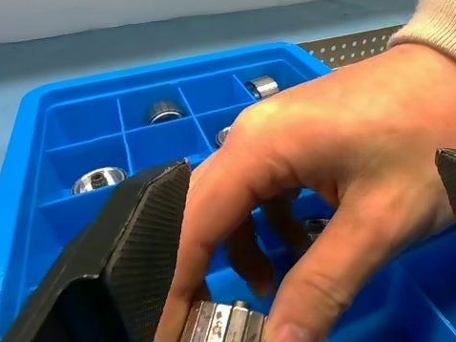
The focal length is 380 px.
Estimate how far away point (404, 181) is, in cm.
11.8
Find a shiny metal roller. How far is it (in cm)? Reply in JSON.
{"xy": [214, 322], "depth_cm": 11.7}
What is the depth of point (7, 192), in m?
0.19
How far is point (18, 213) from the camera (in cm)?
17.6
